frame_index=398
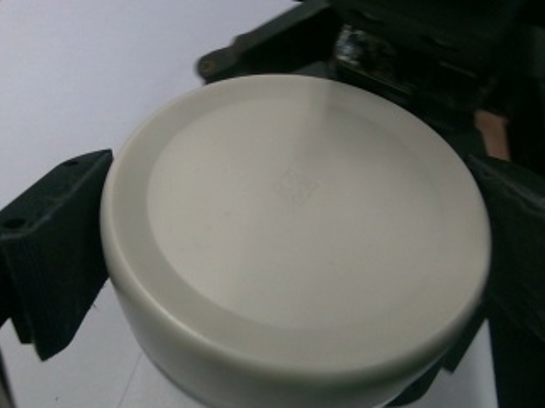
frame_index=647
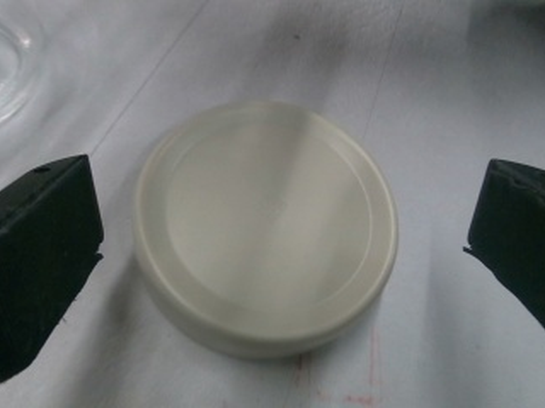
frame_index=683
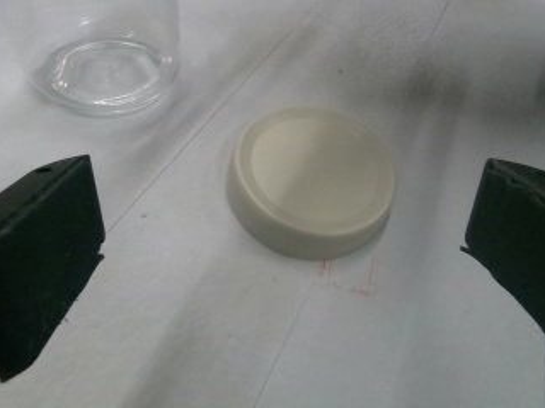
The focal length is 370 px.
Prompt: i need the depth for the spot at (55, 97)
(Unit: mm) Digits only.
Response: 199

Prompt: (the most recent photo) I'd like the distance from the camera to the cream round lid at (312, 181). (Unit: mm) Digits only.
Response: 175

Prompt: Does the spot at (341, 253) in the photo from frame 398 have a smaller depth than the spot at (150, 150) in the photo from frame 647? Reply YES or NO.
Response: YES

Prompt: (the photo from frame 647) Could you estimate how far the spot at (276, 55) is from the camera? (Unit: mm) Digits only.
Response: 172

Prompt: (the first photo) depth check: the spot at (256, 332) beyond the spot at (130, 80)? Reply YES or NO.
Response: NO

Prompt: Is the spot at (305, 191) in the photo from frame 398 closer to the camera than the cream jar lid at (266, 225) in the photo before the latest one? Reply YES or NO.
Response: YES

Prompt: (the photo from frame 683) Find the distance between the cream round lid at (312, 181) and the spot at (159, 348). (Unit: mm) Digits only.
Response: 98

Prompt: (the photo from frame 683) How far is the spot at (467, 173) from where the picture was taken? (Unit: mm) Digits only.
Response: 221

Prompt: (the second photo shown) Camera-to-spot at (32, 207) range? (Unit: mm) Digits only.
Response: 62

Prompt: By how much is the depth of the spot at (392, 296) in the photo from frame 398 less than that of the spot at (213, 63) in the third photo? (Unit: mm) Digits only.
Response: 169

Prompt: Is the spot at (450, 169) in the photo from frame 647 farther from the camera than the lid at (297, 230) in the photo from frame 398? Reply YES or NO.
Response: YES

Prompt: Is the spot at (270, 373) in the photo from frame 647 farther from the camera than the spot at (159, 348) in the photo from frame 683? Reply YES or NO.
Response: NO

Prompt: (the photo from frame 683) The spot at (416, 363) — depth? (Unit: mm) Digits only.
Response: 157

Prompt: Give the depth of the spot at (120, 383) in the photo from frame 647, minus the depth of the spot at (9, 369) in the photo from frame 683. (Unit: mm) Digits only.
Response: 41

